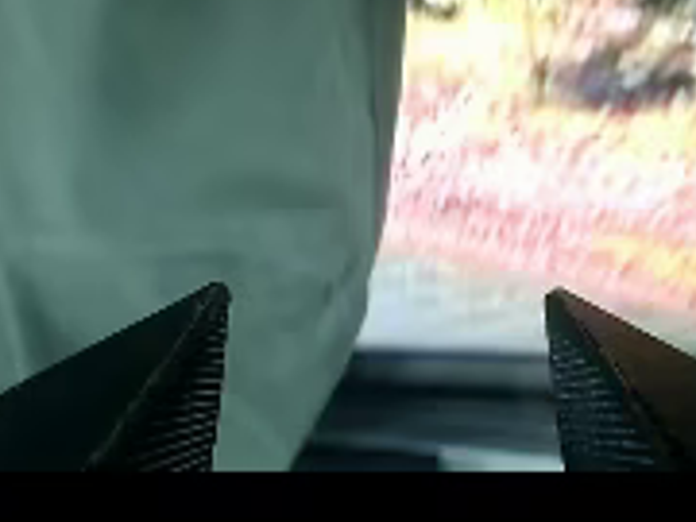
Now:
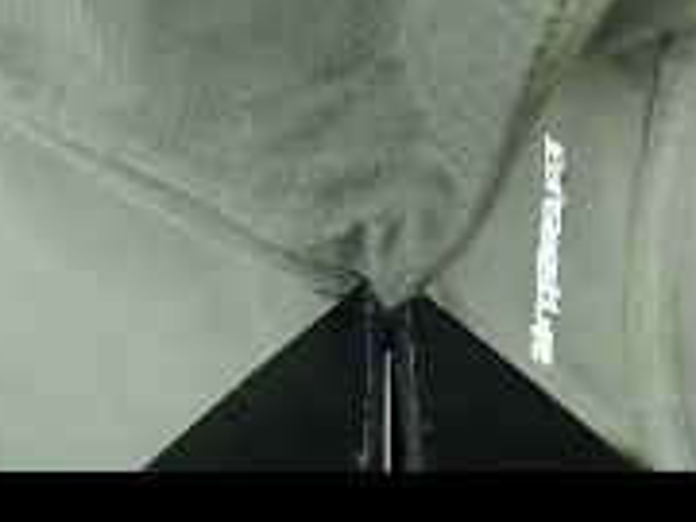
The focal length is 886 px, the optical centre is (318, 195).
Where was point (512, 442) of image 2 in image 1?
on the gripper
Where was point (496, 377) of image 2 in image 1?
on the gripper
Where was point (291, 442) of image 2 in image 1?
on the gripper
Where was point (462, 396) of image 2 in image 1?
on the gripper
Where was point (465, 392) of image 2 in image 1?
on the gripper
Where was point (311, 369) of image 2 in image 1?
on the gripper
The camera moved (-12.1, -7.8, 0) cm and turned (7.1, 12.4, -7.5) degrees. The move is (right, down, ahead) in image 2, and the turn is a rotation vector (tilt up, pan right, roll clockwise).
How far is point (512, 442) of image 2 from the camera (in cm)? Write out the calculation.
Same point in image 1: it moves with the camera, so can't triangulate
Depth by eye ≈ 10.9 cm
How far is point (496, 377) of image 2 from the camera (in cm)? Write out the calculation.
Same point in image 1: it moves with the camera, so can't triangulate
Depth by eye ≈ 13.0 cm
